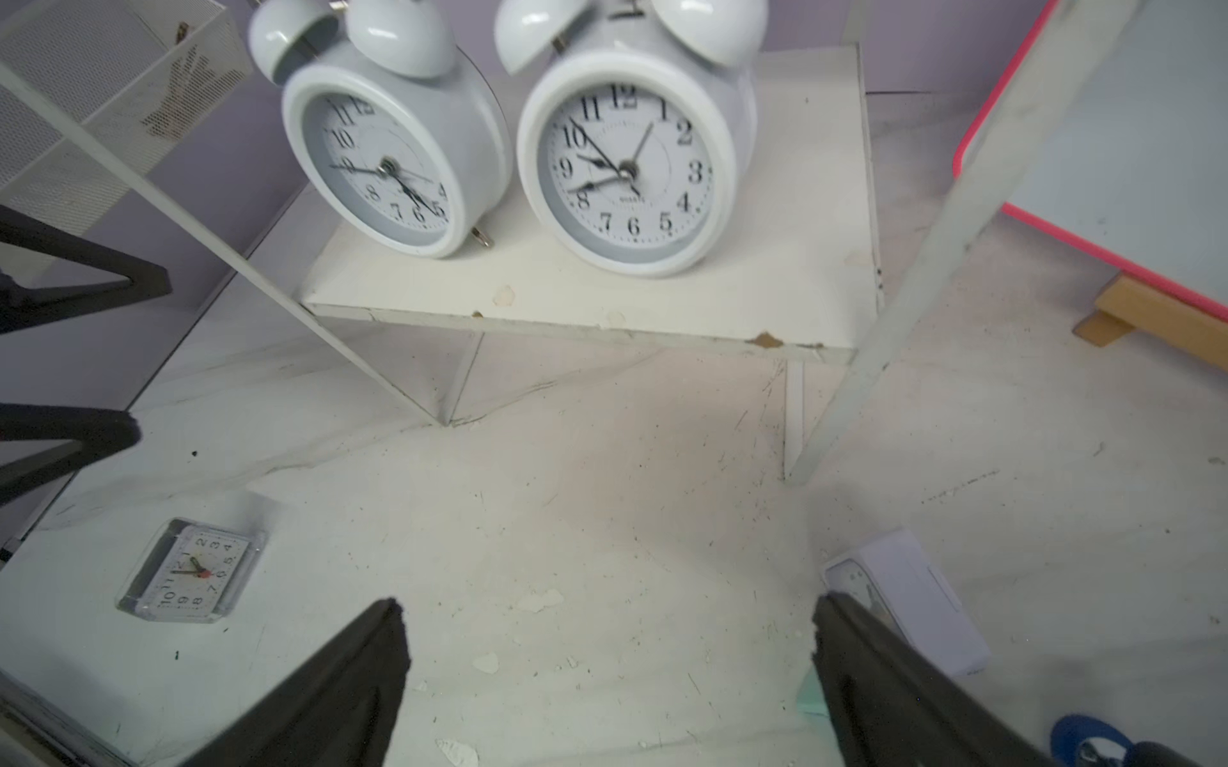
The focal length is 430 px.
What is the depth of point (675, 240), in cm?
17.8
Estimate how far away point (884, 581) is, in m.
0.21
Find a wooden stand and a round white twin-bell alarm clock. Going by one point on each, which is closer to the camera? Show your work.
Wooden stand: at (1115, 315), depth ≈ 27.3 cm
Round white twin-bell alarm clock: at (390, 107), depth ≈ 15.8 cm
Comparison: 15.8 < 27.3
Closer to the camera: round white twin-bell alarm clock
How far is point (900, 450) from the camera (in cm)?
29.9
